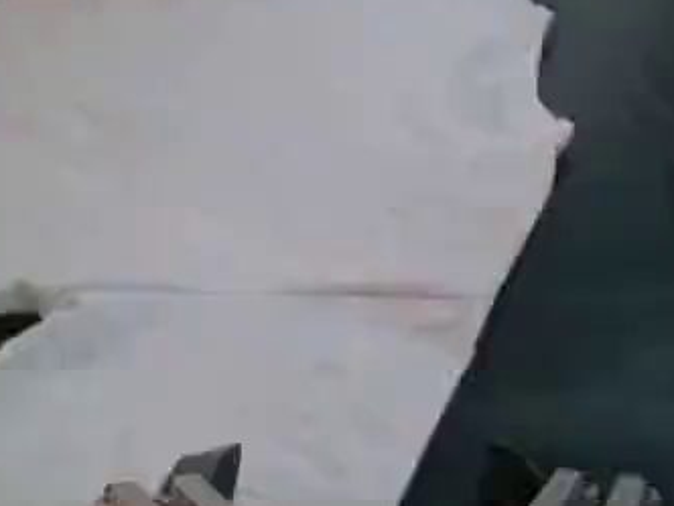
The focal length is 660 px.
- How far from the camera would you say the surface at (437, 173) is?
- 36.6 centimeters
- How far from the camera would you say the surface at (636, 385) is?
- 24.7 centimeters
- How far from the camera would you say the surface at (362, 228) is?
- 33.4 centimeters
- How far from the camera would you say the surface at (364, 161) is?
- 38.4 centimeters
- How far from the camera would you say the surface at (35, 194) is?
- 40.2 centimeters
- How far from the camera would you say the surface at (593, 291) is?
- 29.3 centimeters
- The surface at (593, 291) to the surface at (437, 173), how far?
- 11.2 centimeters
